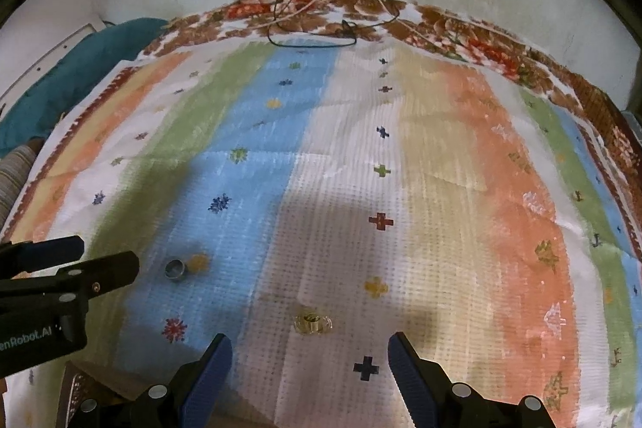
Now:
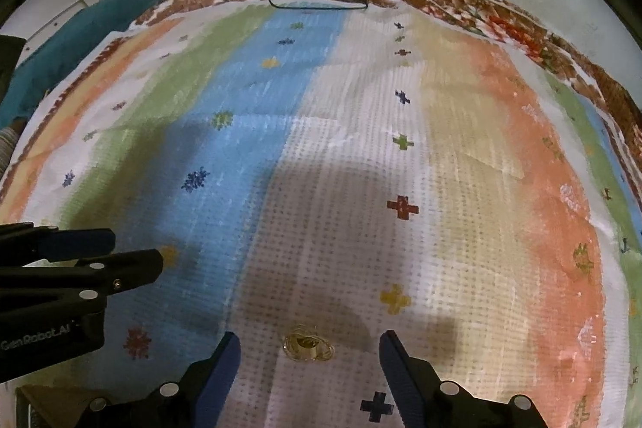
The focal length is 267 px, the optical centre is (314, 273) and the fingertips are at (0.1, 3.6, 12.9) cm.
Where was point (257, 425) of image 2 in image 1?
[273, 387]
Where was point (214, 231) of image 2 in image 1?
[238, 242]
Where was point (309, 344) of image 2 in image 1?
[312, 319]
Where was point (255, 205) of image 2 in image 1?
[269, 223]
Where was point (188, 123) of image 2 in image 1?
[209, 156]
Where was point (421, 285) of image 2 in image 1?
[395, 277]
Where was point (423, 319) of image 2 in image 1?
[398, 301]
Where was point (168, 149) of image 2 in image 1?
[194, 178]
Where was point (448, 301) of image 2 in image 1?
[417, 288]
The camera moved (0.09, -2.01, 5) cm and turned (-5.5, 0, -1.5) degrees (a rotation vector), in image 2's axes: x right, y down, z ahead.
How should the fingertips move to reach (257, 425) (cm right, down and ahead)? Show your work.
Same point in image 1: (273, 387)
Lens distortion: too large to triangulate
Depth ≈ 12.0 cm
Right of the camera ≈ -3.0 cm
Down from the camera ≈ 7.9 cm
From the fingertips = (right, down, depth) - fingertips = (-3.0, 7.9, 12.0) - (0.1, 3.6, 12.9) = (-3.1, 4.3, -0.9) cm
Would closing now pinch that exact spot? no
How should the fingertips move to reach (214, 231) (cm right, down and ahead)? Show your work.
Same point in image 1: (238, 242)
Lens distortion: too large to triangulate
Depth ≈ 15.3 cm
Right of the camera ≈ -6.1 cm
Down from the camera ≈ -2.5 cm
From the fingertips = (right, down, depth) - fingertips = (-6.1, -2.5, 15.3) - (0.1, 3.6, 12.9) = (-6.2, -6.1, 2.4) cm
Would closing now pinch that exact spot? no
